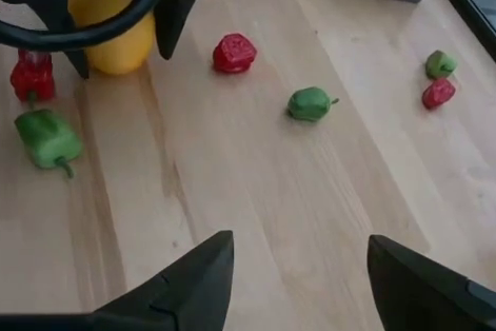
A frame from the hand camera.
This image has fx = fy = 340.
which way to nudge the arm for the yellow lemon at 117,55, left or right Left
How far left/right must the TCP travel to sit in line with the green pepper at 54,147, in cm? Left by 13.9 centimeters
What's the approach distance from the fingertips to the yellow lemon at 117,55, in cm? 15.9 centimeters
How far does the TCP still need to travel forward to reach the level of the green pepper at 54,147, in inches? 3.9 inches
